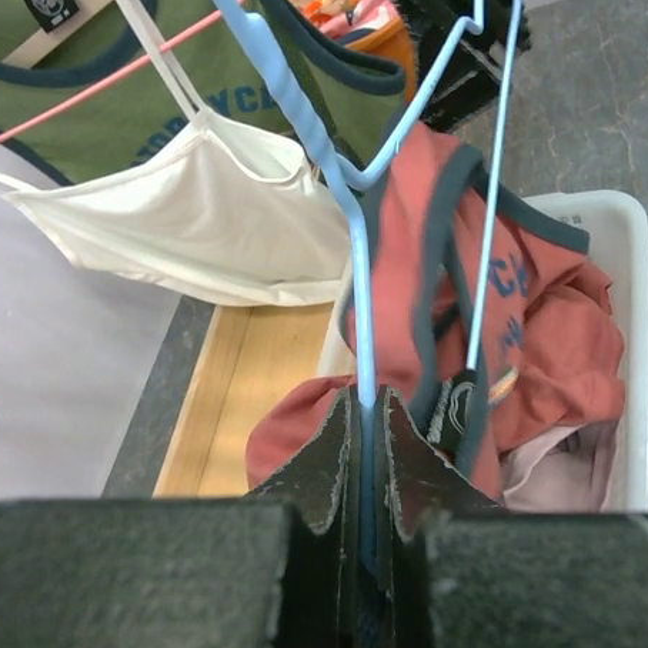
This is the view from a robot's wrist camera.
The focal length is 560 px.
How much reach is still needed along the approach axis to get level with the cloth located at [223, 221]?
0.309 m

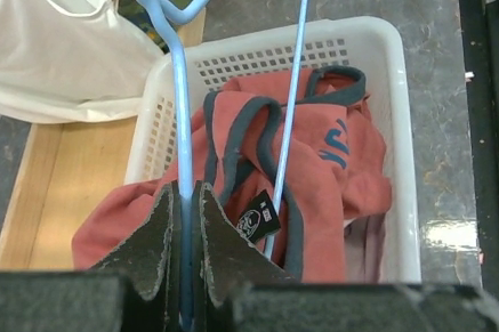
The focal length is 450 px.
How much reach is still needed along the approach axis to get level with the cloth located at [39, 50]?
0.274 m

